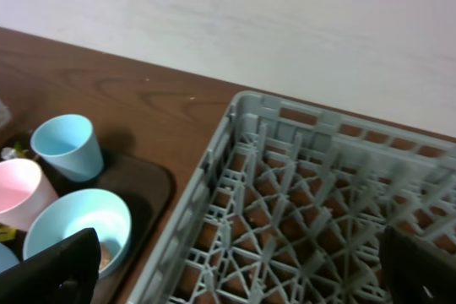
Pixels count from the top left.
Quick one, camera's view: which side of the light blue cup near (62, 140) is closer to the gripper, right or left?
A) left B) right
B) right
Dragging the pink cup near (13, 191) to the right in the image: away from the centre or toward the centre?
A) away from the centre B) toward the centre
B) toward the centre
